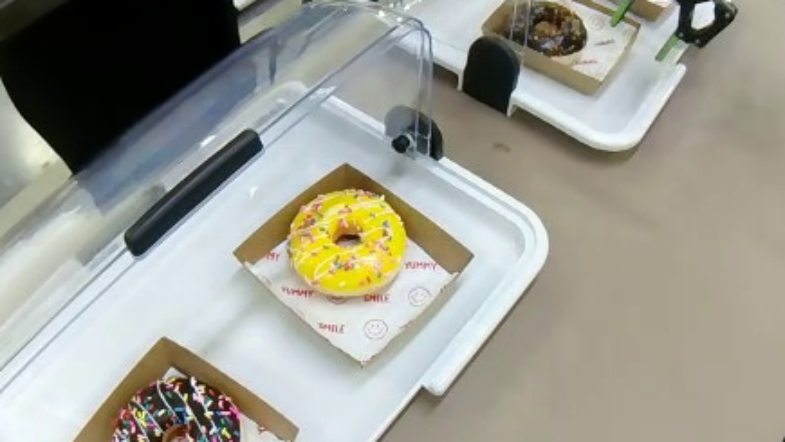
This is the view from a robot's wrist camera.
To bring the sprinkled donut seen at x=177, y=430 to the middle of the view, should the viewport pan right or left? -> left
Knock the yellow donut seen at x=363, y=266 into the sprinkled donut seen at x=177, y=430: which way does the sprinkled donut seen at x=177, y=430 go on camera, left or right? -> left
